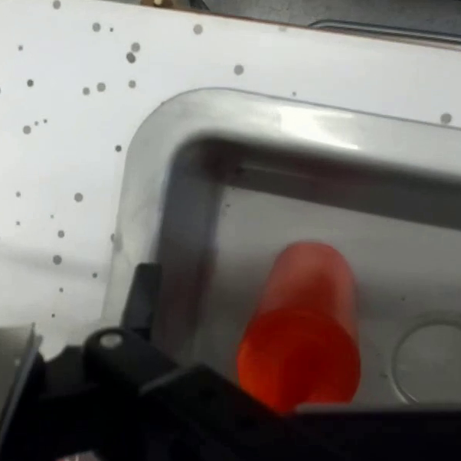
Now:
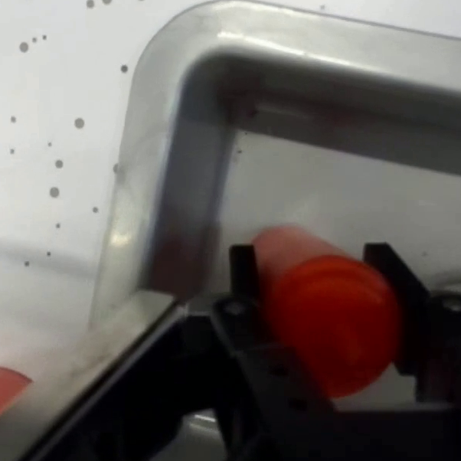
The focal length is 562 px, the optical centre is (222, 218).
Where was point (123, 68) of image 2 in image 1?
[117, 148]
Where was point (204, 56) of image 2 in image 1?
[190, 138]
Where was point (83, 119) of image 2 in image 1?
[81, 193]
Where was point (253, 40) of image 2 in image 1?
[233, 123]
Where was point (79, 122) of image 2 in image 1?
[78, 196]
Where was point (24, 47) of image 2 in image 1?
[26, 129]
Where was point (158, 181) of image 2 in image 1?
[151, 250]
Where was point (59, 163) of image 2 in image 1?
[61, 233]
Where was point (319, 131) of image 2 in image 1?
[300, 186]
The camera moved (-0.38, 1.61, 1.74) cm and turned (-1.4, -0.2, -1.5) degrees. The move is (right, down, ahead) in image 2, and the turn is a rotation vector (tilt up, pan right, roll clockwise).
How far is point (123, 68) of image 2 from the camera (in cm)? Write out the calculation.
In image 1: (117, 148)
Lens distortion: small
Corrected for the turn = (117, 148) rotated by (1.4, 0.2, 1.5) degrees = (121, 131)
Shift in y = 131 - 68 = 63 px
Pixels from centre = 131 - 218 = -87 px
Depth = (focal length × move down - pixels from centre × move ahead) / shift = (562 × 1.61 - (-87) × 1.74) / 63 = (904.82 - (-151.38)) / 63 = 1056.2 / 63 = 16.8 cm
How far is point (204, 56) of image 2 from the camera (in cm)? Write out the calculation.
In image 1: (190, 138)
Lens distortion: small
Corrected for the turn = (190, 138) rotated by (1.4, 0.2, 1.5) degrees = (194, 123)
Shift in y = 123 - 56 = 67 px
Pixels from centre = 123 - 218 = -95 px
Depth = (focal length × move down - pixels from centre × move ahead) / shift = (562 × 1.61 - (-95) × 1.74) / 67 = (904.82 - (-165.3)) / 67 = 1070.12 / 67 = 16.0 cm
